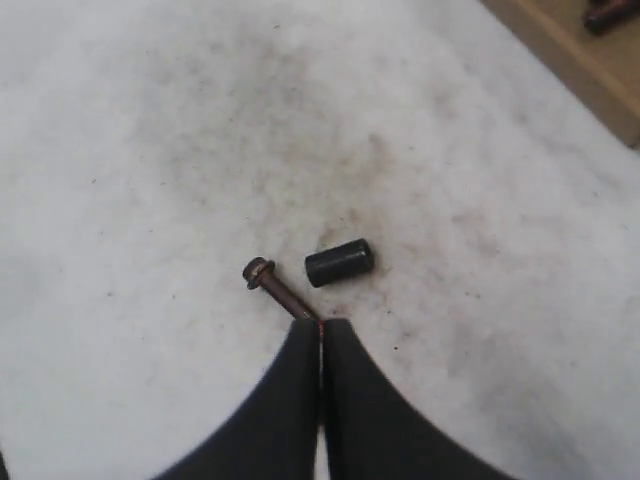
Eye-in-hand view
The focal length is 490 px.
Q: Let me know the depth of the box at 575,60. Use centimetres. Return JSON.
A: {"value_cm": 21.1}
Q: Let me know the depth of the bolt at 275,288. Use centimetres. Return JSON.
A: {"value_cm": 26.7}
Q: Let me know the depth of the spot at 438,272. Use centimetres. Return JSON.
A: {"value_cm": 25.1}
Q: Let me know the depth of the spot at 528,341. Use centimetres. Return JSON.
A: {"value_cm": 23.4}
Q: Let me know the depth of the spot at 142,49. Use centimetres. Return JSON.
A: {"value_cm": 33.3}
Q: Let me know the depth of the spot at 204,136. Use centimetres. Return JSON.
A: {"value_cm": 30.8}
